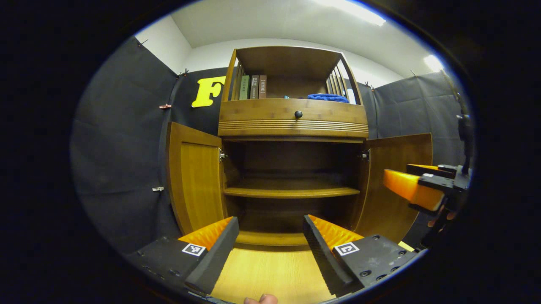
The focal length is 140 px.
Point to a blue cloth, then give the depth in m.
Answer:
[329,97], 0.507 m

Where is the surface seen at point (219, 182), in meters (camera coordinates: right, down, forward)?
(-0.175, 0.111, 0.443)

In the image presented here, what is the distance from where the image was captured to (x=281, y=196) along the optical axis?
17.70 inches

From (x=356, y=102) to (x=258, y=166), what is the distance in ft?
2.172

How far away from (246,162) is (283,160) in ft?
0.744

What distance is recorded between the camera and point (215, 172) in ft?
1.382

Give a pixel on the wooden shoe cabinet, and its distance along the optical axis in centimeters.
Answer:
[291,122], 44.0 centimeters

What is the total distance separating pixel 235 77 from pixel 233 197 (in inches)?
27.60

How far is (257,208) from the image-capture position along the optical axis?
0.825 m

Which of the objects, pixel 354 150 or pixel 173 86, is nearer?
pixel 354 150

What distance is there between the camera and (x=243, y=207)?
79.3 centimetres

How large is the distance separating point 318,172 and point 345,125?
0.450m

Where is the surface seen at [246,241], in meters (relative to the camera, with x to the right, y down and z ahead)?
(-0.108, 0.461, 0.498)

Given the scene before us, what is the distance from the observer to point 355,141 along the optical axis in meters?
0.426

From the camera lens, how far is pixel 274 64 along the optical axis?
672 millimetres

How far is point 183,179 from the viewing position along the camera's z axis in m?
0.226

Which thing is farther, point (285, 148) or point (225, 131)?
point (285, 148)

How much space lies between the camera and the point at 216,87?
89.5cm

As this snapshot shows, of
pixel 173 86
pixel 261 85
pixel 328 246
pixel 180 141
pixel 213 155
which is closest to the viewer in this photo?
pixel 328 246
